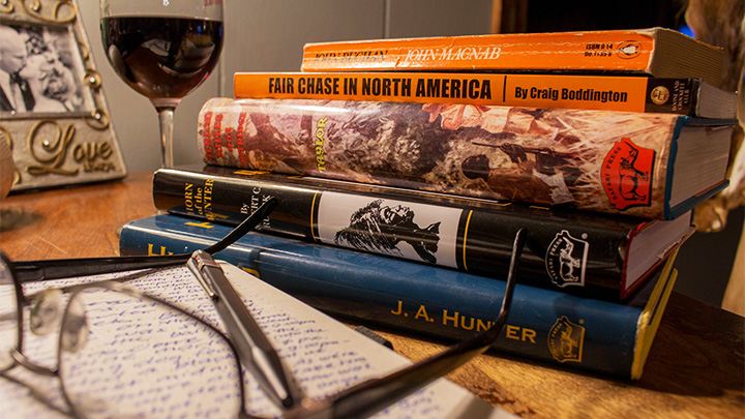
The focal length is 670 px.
Query: Which is nearer to us in this shot, the spot at pixel 465,84 or the blue book seen at 434,297? Tell me briefly.
Result: Pretty sure it's the blue book seen at 434,297.
Query: How far are the orange paperback book seen at 502,92 and the blue book seen at 434,297 from each other? Tell me briefly.
Result: ~4.5 inches
Query: Tell me the distance from the camera to the stack of books. Tell me briefly.
Result: I'd say 13.3 inches.
